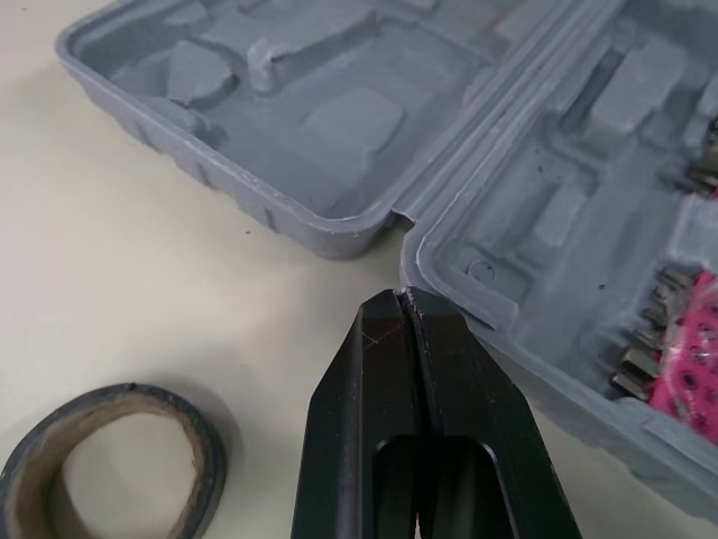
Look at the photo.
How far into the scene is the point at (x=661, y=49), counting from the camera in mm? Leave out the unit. 174
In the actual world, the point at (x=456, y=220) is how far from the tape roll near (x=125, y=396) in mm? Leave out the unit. 92
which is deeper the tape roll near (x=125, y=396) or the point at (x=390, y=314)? tape roll near (x=125, y=396)
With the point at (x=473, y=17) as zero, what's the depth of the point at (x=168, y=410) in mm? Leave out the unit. -83
